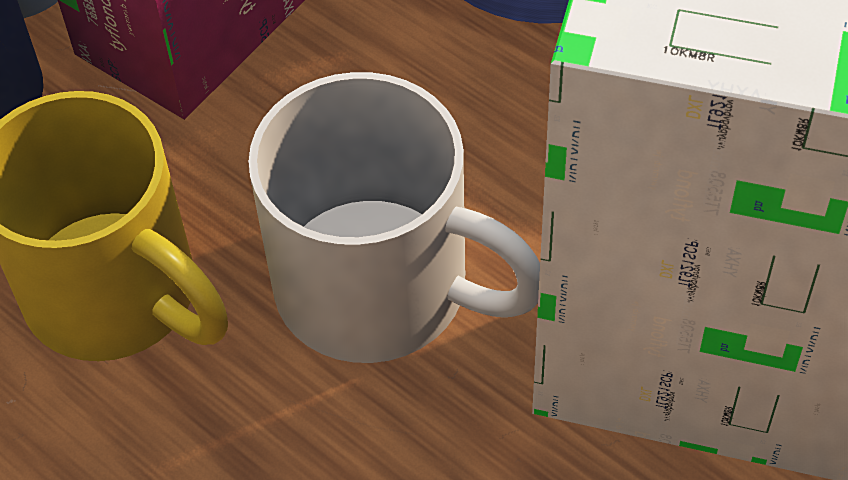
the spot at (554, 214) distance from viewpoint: 51 centimetres.
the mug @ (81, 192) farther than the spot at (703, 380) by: 9 centimetres.
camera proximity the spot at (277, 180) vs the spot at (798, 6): The spot at (798, 6).
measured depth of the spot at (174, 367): 64 centimetres.
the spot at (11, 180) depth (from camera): 63 centimetres.
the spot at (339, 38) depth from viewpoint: 73 centimetres.
